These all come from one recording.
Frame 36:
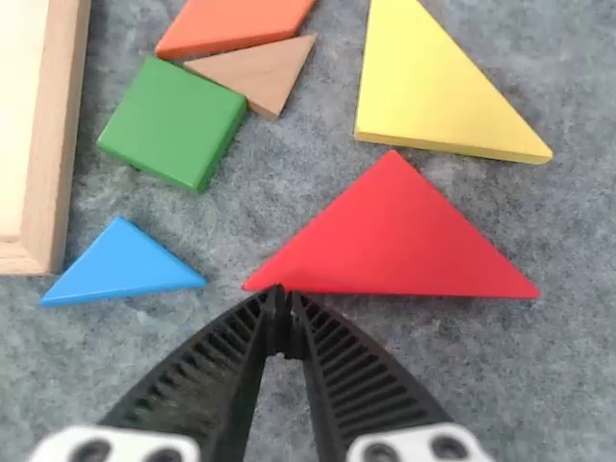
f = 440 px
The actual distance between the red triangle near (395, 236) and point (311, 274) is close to 2.9 centimeters.
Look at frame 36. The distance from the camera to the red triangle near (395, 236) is 13.7 centimeters.
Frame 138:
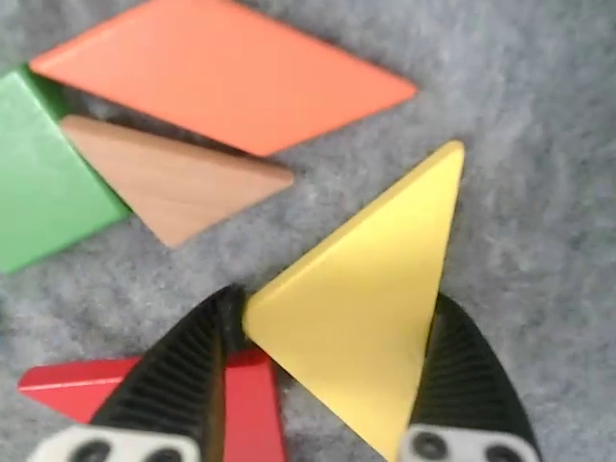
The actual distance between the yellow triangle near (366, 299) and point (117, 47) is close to 8.0 centimeters.
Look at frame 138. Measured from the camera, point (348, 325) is 11.7 centimeters away.
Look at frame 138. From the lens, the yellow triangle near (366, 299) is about 11.3 centimeters away.
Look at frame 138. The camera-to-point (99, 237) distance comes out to 10.8 centimeters.
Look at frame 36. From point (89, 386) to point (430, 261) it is 11.0 centimeters.
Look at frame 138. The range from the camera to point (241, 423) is 13.3 centimeters.
